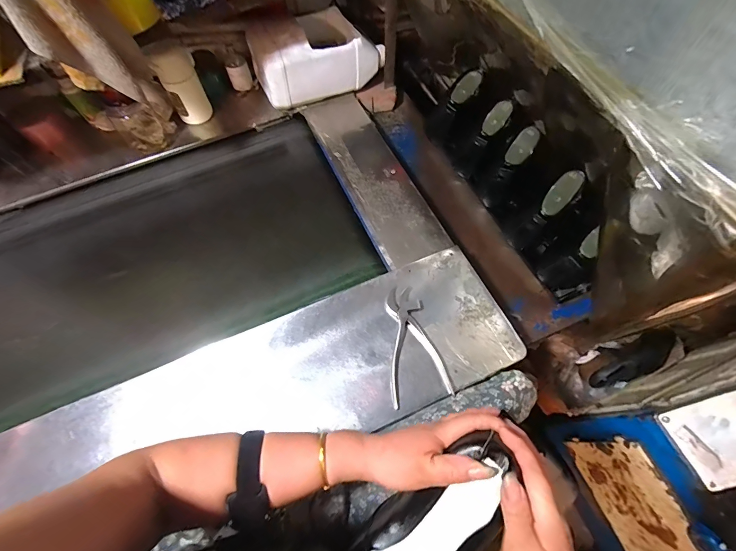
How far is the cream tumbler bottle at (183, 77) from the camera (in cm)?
76.9
